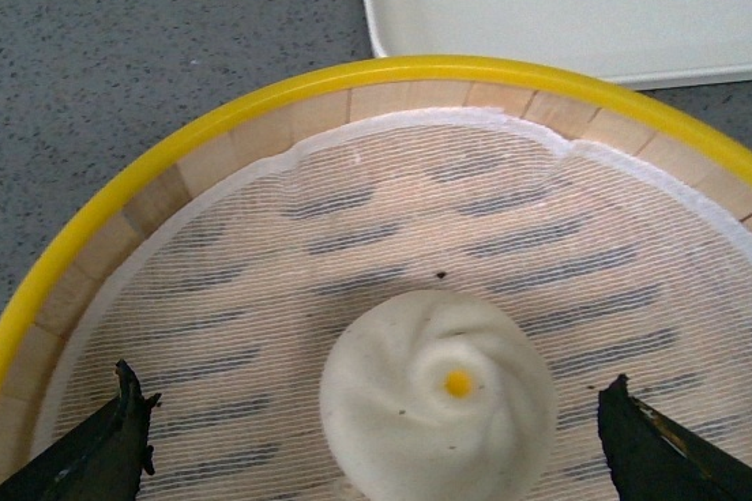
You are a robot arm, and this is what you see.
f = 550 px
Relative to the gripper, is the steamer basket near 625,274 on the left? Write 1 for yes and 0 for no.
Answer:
0
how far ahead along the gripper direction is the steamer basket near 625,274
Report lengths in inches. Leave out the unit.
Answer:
2.5
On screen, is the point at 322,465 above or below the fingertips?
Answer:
below
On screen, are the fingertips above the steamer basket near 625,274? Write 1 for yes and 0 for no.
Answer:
0
